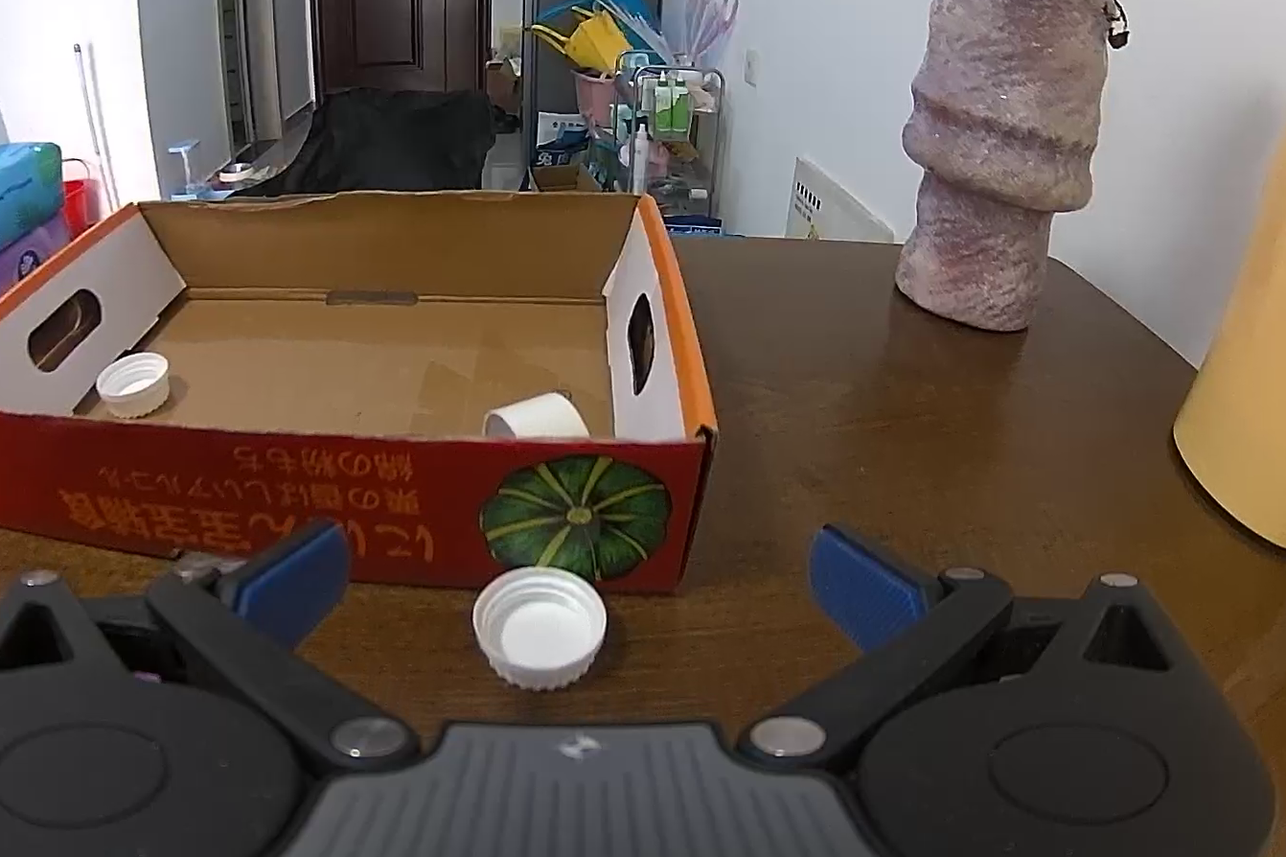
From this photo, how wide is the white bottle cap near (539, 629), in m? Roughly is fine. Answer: 0.04 m
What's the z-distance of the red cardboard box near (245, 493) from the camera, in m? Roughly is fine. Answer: 0.21 m
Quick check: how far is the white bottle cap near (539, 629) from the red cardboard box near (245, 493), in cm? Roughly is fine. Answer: 10 cm
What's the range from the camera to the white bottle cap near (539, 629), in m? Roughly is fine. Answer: 0.21 m
